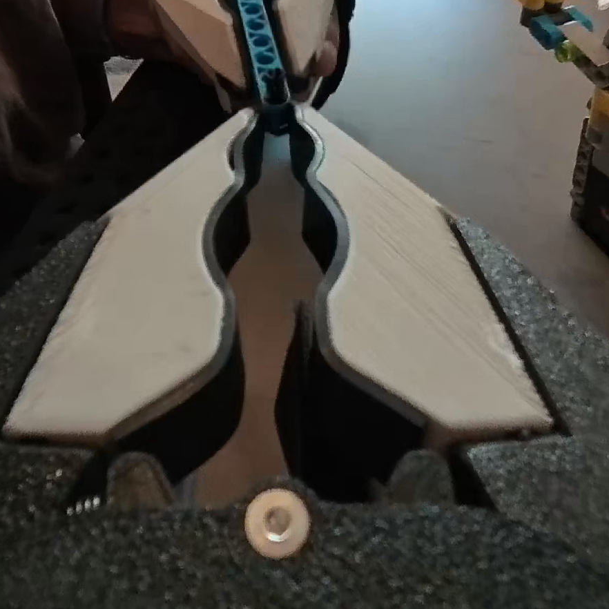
Question: Tell me the distance from the viewpoint to the surface at <318, 547>.
A: 11.2 centimeters B: 22.1 centimeters C: 5.7 centimeters D: 2.9 centimeters
Answer: C

Question: Which is nearer in depth, the surface at <78, 213> or the surface at <545, 578>?
A: the surface at <78, 213> B: the surface at <545, 578>
Answer: B

Question: Hey, which is nearer the camera, the surface at <311, 430> or the surface at <569, 501>?
A: the surface at <311, 430> B: the surface at <569, 501>
Answer: B

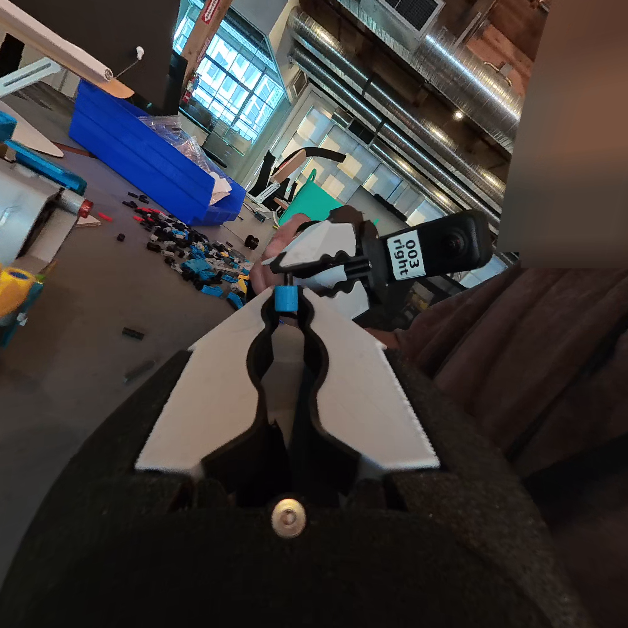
Question: Tell me the distance from the viewpoint to the surface at <546, 625>.
A: 7.2 centimeters B: 4.3 centimeters C: 2.6 centimeters D: 12.0 centimeters
Answer: B

Question: Which is nearer in depth, the surface at <185, 126> or the surface at <50, 104>?
A: the surface at <185, 126> B: the surface at <50, 104>
Answer: B

Question: Hey, which is nearer the camera, the surface at <18, 56> or the surface at <485, 64>?
A: the surface at <18, 56> B: the surface at <485, 64>
Answer: A

